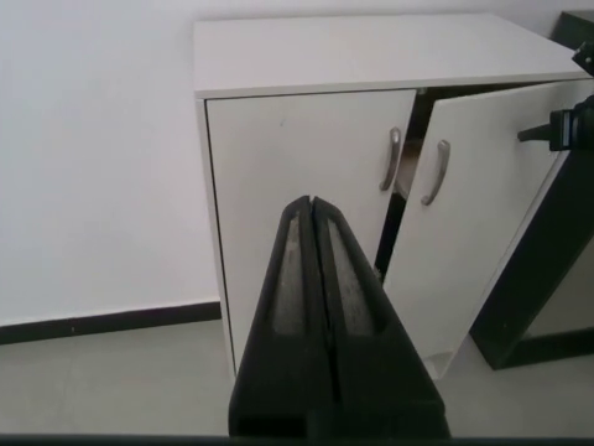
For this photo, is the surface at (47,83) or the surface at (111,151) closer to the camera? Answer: The surface at (47,83)
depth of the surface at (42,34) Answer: About 527 mm
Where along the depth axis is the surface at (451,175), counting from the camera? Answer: About 495 mm
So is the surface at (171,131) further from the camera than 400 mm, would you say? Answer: Yes
